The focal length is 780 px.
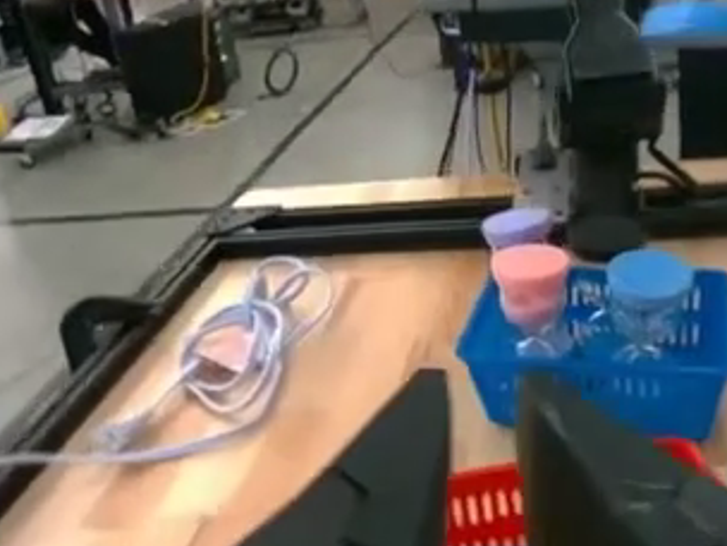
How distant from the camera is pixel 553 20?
0.956 meters

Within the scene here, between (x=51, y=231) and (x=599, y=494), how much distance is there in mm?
3442

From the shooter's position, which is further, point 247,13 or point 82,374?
point 247,13

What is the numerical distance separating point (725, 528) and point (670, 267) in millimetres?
359

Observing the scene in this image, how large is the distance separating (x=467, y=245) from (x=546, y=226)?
22.1 cm

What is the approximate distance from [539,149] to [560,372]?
39.7 cm

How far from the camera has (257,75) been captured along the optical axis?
191.62 inches

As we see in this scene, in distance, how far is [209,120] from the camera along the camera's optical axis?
14.069 ft

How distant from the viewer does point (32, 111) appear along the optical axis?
446.4 cm

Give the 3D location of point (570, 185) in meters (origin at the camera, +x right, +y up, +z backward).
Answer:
(0.176, 0.074, -0.644)

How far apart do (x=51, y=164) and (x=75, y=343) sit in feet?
12.322

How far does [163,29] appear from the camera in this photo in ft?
13.392

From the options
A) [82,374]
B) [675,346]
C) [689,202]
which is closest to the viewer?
[675,346]

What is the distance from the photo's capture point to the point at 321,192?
2.743 feet

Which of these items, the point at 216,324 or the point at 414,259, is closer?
the point at 216,324

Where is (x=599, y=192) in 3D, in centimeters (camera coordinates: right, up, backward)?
(19.3, 6.5, -62.0)

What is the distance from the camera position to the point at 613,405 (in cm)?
41.6

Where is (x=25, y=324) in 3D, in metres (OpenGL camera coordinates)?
(-1.078, -0.164, -2.554)

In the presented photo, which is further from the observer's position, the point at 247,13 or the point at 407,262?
the point at 247,13

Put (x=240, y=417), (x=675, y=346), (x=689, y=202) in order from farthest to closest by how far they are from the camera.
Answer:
(x=689, y=202) → (x=240, y=417) → (x=675, y=346)

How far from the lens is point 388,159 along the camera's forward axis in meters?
3.345

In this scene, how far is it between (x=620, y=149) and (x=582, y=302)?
22.2 cm

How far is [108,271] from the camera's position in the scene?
2.822 metres
